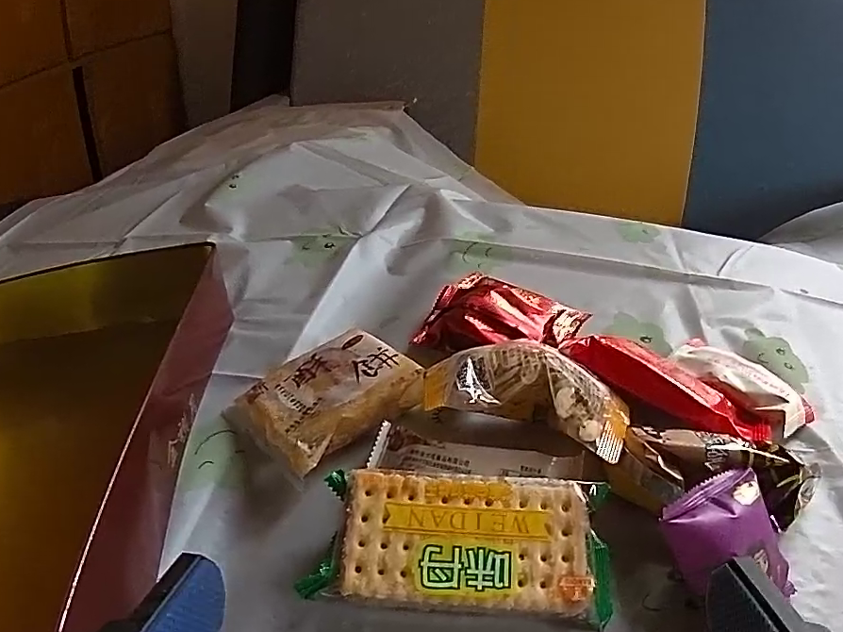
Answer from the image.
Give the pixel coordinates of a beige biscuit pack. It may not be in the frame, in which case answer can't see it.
(319, 400)
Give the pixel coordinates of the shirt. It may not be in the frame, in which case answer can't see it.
can't see it
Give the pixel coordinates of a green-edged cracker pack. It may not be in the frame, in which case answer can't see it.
(460, 551)
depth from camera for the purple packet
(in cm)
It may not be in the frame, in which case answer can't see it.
18.6 centimetres
